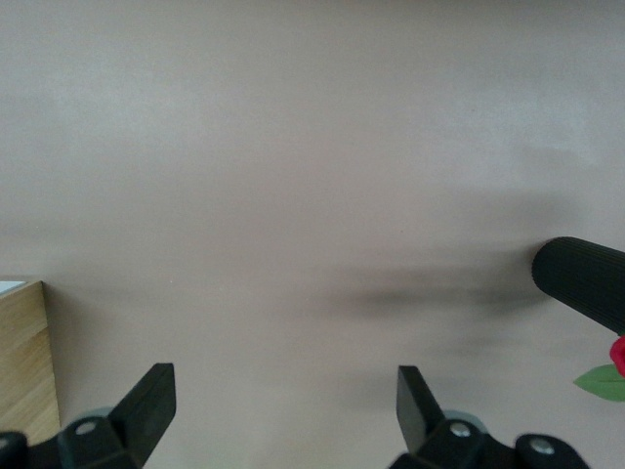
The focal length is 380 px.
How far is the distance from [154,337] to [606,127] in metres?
0.738

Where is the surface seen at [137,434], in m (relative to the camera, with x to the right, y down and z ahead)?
(-0.055, 0.062, 0.117)

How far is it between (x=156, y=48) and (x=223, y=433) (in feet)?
1.958

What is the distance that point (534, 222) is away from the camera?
0.560 m

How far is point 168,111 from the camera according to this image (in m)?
0.524

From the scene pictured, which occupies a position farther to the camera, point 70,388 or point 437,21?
point 70,388

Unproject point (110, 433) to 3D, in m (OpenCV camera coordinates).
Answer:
(-0.062, 0.059, 0.113)

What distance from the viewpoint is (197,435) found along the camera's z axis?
2.046ft

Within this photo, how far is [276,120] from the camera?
1.728 ft

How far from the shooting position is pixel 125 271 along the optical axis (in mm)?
565

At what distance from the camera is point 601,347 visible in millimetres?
600

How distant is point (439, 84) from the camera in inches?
20.38

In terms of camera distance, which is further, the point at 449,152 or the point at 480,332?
the point at 480,332

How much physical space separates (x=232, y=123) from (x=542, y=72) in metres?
0.434

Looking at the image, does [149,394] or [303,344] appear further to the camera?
[303,344]

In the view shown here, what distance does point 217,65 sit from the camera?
513mm

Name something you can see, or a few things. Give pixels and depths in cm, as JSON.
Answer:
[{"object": "cylinder", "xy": [581, 278], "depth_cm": 45.8}]

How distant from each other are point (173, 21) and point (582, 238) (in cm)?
66.4
